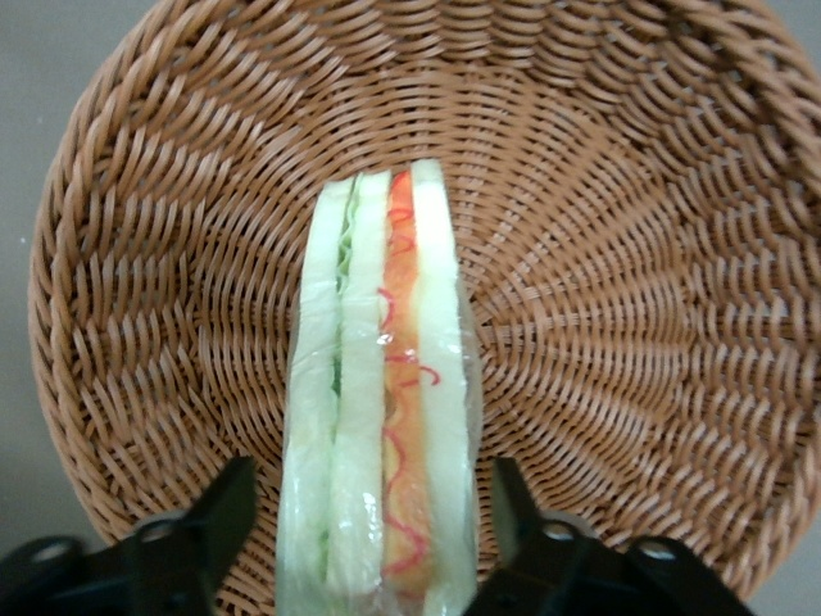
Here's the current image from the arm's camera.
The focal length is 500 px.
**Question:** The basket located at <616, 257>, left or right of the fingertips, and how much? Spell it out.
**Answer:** ninety-six millimetres to the right

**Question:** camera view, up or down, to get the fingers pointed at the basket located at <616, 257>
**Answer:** up

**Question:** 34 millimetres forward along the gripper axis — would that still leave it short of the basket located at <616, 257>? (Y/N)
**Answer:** Y

